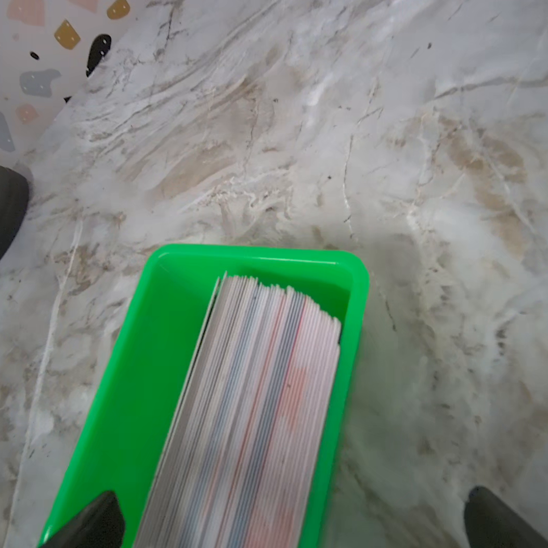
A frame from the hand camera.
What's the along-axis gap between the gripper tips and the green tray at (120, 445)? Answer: 3.6 cm.
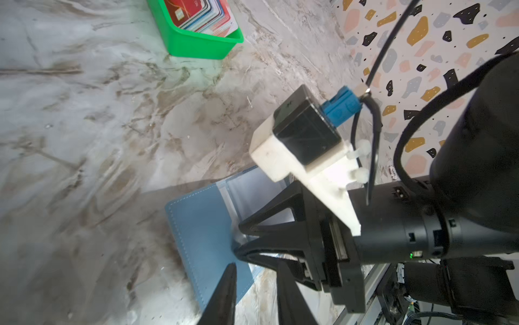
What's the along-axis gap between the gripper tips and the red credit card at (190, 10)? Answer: 19.4 cm.
